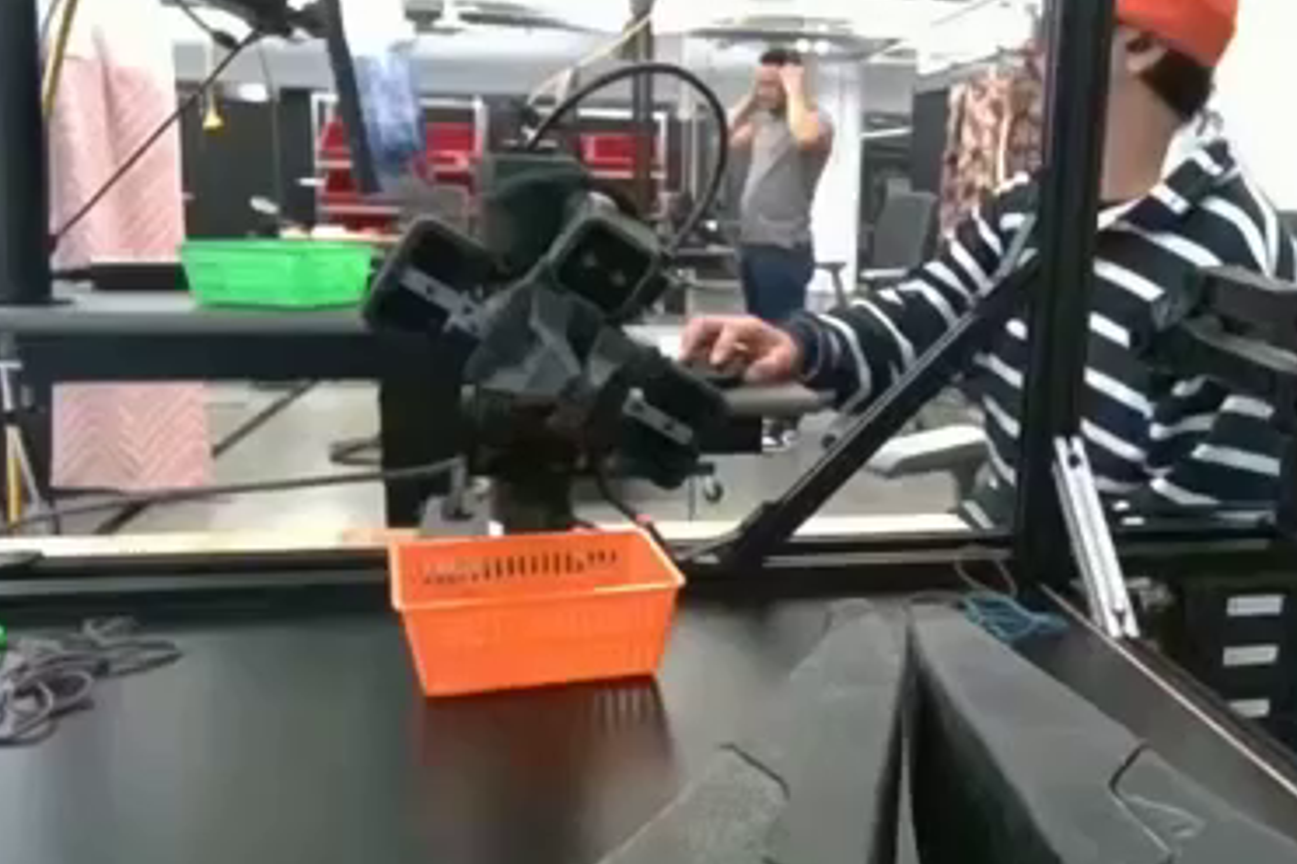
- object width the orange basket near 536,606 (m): 0.134
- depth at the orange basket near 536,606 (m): 0.576
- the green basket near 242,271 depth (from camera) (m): 1.020
